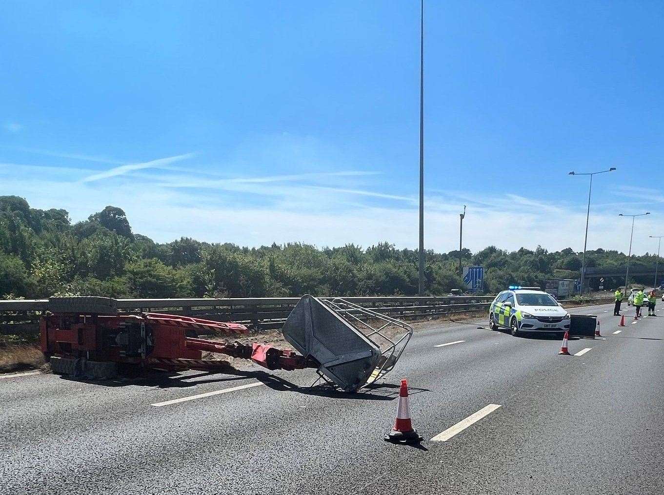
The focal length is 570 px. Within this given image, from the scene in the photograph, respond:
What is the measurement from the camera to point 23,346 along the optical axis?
10.3m

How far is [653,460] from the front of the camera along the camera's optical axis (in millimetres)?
5434

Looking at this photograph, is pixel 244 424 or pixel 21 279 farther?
pixel 21 279

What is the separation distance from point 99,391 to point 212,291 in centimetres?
3719

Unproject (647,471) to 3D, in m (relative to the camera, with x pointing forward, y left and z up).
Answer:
(5.09, -2.84, -2.02)

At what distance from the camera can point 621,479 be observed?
4875 mm

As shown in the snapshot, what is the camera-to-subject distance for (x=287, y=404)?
24.2ft

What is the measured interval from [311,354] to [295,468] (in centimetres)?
374

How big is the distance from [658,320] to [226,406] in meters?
30.1

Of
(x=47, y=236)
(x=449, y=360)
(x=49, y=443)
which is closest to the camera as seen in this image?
(x=49, y=443)

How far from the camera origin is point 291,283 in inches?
2025

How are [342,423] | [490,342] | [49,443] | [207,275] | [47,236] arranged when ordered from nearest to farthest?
[49,443] → [342,423] → [490,342] → [207,275] → [47,236]

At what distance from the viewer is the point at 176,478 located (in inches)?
180

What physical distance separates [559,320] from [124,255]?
35244 mm

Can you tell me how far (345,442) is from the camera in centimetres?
570

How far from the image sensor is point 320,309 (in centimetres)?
870

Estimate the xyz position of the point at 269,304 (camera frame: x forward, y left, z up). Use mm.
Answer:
(16141, 1796, -1636)

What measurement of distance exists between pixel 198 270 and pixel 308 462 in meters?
42.5

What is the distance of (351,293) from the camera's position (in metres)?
54.0

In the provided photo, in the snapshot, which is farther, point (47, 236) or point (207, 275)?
point (47, 236)

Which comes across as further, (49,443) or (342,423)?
(342,423)

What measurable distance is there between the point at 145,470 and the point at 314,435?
185cm

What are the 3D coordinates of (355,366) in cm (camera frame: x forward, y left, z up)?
(820, -34, -172)
